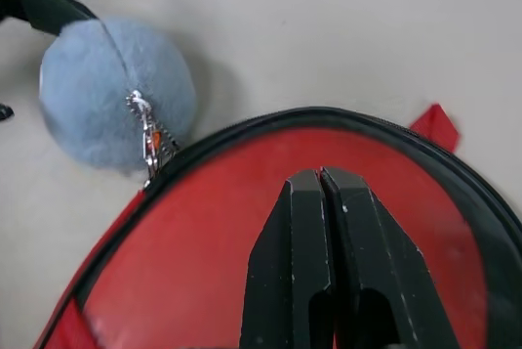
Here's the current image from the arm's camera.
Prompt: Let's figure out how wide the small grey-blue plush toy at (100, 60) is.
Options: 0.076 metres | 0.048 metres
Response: 0.076 metres

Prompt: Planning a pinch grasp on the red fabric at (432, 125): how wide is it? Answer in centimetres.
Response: 2.1 centimetres

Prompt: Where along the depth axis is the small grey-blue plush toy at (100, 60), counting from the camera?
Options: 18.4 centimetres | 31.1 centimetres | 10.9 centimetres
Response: 18.4 centimetres

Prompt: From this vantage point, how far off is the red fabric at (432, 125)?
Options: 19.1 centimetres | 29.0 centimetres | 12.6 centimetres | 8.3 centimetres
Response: 19.1 centimetres

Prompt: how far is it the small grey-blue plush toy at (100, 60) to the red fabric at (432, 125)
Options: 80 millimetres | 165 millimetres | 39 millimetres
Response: 165 millimetres

